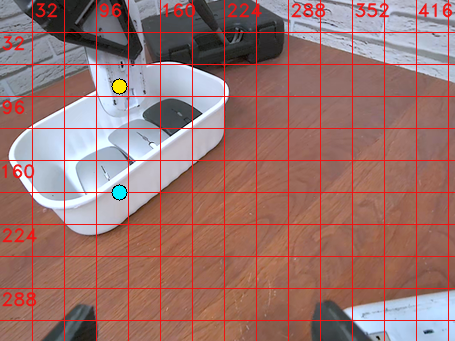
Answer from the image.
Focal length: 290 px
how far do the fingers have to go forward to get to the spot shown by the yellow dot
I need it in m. 0.264
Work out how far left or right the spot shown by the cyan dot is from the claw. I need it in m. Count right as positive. -0.084
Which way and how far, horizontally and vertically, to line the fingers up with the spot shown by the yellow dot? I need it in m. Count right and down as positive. (-0.100, -0.008)
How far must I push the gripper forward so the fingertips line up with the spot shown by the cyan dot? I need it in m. 0.169
